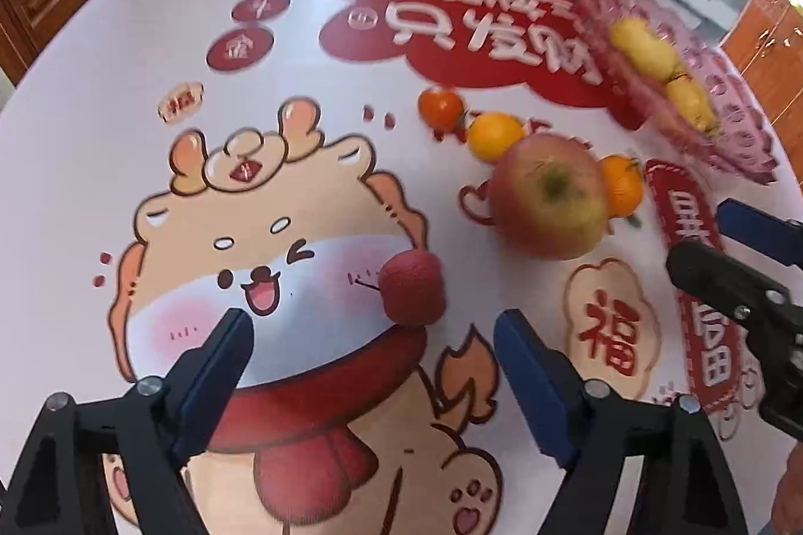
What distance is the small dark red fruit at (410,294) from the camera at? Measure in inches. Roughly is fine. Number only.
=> 6
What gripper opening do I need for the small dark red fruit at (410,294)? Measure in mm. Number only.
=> 27
